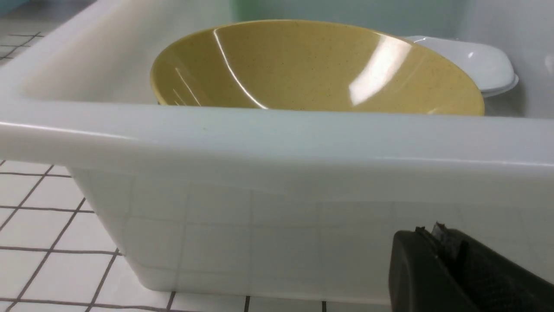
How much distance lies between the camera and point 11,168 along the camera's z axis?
0.35 metres

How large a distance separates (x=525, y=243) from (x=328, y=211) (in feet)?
0.29

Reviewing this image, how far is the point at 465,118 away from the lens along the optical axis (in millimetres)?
145

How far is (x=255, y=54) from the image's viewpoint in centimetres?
34.4

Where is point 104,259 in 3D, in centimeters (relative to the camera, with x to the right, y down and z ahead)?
(-12.1, 6.9, 27.4)

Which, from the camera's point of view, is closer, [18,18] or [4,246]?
[4,246]

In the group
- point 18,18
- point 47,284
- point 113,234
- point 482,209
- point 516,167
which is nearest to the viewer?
point 516,167

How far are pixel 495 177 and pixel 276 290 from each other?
0.498ft

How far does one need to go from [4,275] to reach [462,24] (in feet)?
2.00

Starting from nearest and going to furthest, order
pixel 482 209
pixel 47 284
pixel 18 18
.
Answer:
pixel 482 209
pixel 47 284
pixel 18 18

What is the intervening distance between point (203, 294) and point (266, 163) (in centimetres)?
15.2

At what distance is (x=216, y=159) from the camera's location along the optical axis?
0.440ft

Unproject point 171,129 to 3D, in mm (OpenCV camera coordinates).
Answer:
(-38, -11, 139)

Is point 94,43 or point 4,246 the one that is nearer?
point 94,43

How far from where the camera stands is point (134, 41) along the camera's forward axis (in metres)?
0.26

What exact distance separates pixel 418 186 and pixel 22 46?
2.095ft

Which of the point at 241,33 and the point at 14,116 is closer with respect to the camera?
the point at 14,116

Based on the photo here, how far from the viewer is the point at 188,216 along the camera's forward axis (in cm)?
19.1

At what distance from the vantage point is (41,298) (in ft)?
0.82

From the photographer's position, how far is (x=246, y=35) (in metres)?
0.34

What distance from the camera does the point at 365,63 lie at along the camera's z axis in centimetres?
34.5

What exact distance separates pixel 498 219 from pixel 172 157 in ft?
0.44

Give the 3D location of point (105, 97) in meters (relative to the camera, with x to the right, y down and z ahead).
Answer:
(-0.098, -0.036, 0.221)
